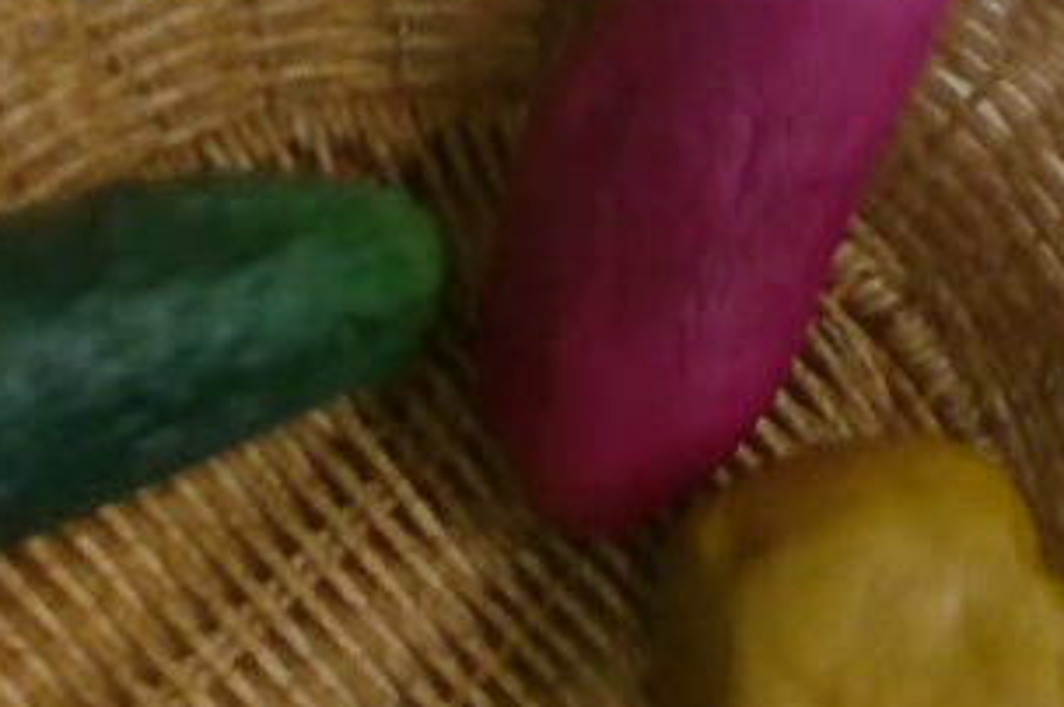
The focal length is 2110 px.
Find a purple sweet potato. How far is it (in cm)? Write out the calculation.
Pixel: (701, 148)
Endpoints: (571, 59), (863, 185)
Size in pixels = √((863 - 571)² + (185 - 59)²) = 318 px
Real size ≈ 4.3 cm
Distance = focal length × real size / size in pixels = 2110 × 4.3 / 318 = 28.5 cm
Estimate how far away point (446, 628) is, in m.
0.31
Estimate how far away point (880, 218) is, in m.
0.33
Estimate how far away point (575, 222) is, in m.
0.28
